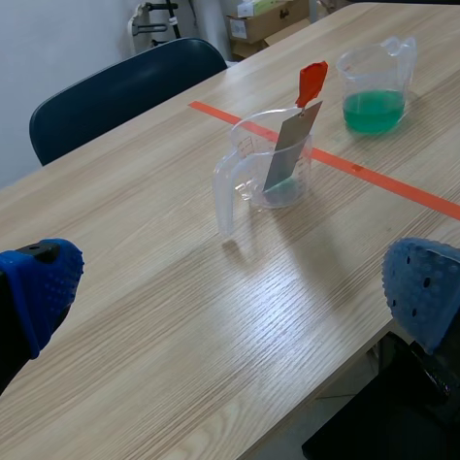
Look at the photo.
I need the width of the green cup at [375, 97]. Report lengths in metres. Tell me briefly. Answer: The green cup at [375, 97] has a width of 0.076 m.
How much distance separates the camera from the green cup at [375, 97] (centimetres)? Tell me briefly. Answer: Looking through the camera, the green cup at [375, 97] is about 47.0 cm away.
